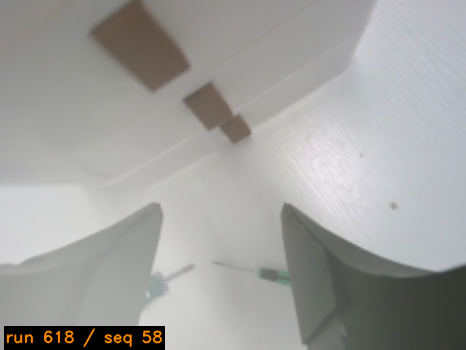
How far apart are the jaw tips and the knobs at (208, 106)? 7cm
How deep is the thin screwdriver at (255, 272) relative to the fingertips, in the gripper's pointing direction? 3cm
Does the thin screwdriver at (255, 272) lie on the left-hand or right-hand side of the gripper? right
